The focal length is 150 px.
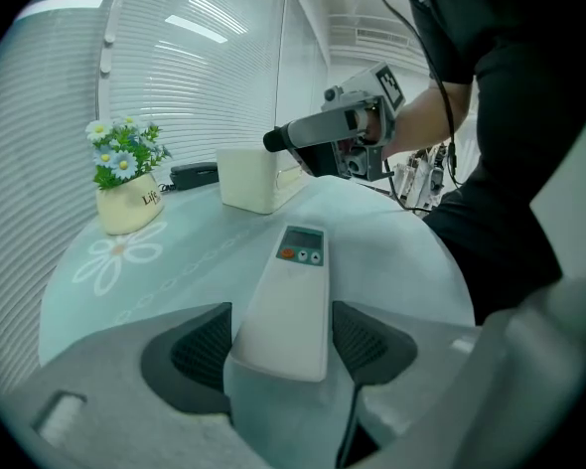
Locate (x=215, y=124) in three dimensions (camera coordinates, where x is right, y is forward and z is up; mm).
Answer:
(-360, 552, 516)

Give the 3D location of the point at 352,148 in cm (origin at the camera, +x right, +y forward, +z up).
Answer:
(8.6, 19.2, 12.4)

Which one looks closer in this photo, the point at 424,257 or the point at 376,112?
the point at 376,112

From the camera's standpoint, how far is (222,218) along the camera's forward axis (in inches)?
8.93

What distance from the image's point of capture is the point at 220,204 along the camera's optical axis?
10.56 inches

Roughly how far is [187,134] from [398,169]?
3625 mm

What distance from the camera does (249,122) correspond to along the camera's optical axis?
0.76 m

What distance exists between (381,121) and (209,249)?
25.3 centimetres

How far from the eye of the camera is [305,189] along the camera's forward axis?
1.266 ft

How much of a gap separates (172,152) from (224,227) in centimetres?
51.1

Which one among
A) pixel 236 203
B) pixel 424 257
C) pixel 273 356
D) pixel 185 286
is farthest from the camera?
pixel 236 203

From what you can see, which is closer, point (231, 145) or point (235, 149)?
point (235, 149)

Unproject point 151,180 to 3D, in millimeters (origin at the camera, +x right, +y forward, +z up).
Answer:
(-250, 193, 97)

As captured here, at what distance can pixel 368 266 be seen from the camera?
0.17 metres

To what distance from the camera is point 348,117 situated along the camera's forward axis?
122 millimetres

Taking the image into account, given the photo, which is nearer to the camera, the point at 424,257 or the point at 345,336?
the point at 345,336

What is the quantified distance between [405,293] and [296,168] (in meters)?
0.28

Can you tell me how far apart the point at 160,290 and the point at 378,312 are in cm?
17.4

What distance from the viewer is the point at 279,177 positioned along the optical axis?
0.24 meters

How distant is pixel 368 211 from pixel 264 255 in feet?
0.83

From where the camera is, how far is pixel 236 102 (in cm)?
60.6

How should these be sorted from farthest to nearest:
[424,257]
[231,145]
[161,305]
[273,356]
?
[231,145]
[424,257]
[161,305]
[273,356]

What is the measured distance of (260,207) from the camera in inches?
9.46
